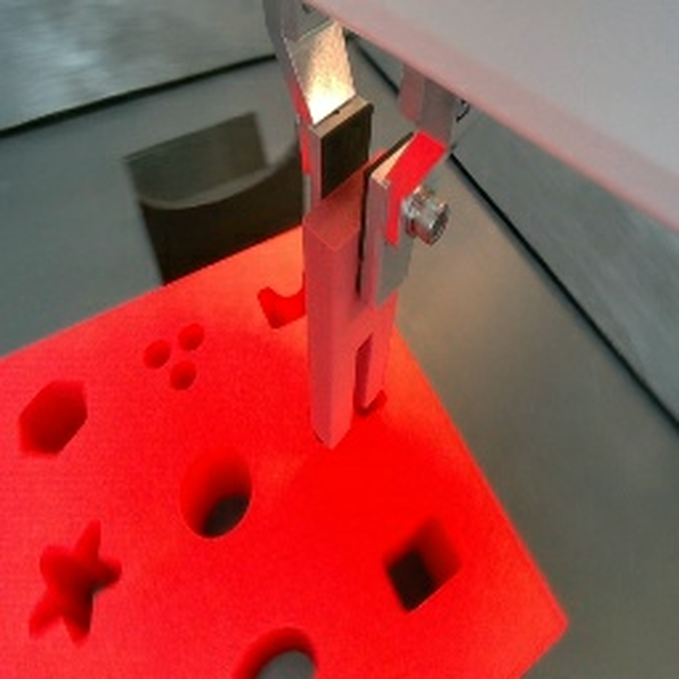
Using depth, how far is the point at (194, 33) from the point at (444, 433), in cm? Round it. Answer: Roughly 42 cm.
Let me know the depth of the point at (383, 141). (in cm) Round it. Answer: Roughly 42 cm.
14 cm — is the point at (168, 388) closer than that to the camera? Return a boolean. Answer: False
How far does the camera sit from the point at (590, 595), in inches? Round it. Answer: Roughly 9 in.
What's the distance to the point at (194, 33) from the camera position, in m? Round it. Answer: Roughly 0.44 m.
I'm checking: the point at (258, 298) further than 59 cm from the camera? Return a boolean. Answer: False
